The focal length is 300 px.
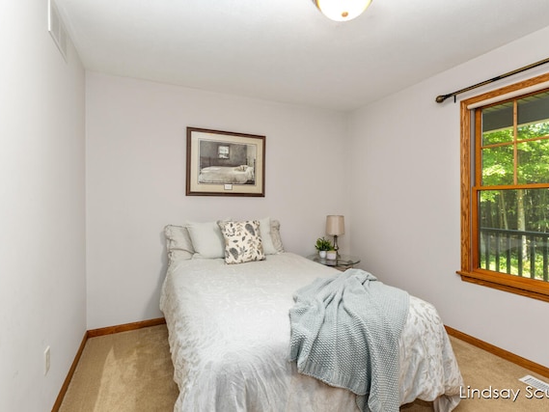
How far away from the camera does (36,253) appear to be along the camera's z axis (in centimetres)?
151

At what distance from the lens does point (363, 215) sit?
12.8ft

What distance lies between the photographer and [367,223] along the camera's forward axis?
3.83 metres

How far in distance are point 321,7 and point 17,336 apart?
2224 millimetres

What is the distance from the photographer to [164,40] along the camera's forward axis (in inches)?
89.6

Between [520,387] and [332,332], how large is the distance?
165cm

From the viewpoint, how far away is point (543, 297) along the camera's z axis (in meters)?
2.17

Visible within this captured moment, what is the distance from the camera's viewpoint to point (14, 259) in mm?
1265

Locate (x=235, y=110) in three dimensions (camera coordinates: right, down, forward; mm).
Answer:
(-441, -1094, 3444)

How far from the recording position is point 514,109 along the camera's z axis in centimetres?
244

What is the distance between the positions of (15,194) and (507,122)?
11.0 feet

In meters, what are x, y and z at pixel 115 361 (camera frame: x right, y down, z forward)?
(-1.26, 1.23, 2.38)

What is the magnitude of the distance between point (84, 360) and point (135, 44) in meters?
2.53

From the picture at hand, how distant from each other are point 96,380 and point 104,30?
2492 mm

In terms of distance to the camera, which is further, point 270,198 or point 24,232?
point 270,198

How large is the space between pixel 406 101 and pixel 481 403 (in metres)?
2.73

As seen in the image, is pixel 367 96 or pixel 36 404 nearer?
pixel 36 404

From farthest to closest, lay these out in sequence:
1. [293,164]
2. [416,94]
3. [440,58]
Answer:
[293,164] > [416,94] > [440,58]

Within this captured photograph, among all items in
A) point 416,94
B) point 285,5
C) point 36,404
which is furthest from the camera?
point 416,94

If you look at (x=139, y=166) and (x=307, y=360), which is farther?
(x=139, y=166)

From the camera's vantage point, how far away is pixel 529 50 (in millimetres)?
2233

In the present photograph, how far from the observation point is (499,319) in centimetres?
245

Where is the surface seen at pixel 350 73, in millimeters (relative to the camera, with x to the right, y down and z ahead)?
(730, -1266, 2877)
